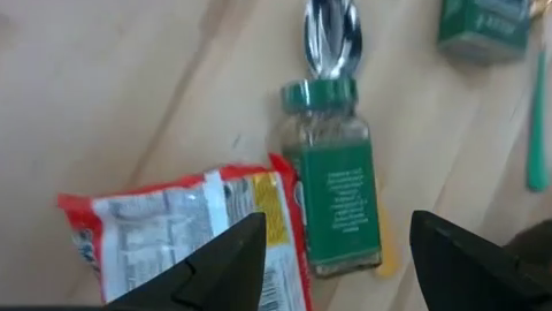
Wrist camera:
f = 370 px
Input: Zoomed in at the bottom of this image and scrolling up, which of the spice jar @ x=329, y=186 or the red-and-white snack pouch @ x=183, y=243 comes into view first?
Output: the red-and-white snack pouch
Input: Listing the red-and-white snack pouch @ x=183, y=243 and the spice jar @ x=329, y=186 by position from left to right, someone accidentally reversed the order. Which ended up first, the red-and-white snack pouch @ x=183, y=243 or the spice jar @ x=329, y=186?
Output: the spice jar
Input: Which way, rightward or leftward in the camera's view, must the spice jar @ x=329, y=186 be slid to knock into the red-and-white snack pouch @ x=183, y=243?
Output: leftward
